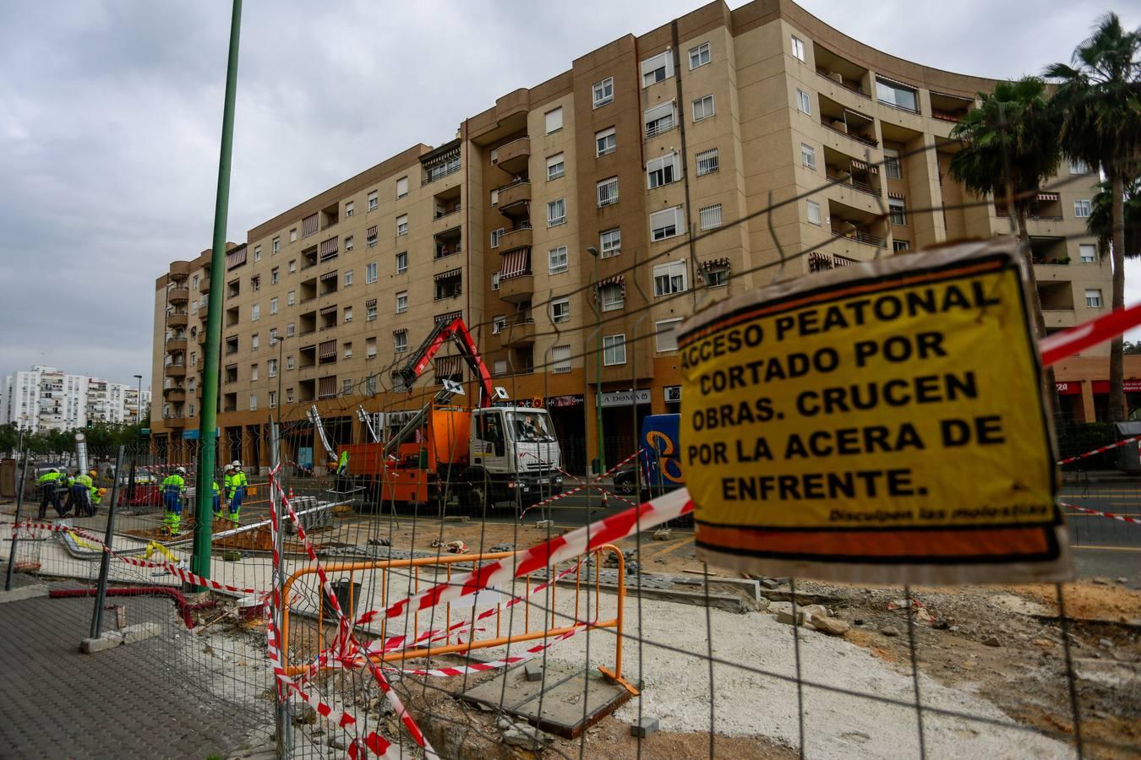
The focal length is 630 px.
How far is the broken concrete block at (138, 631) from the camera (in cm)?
627.0
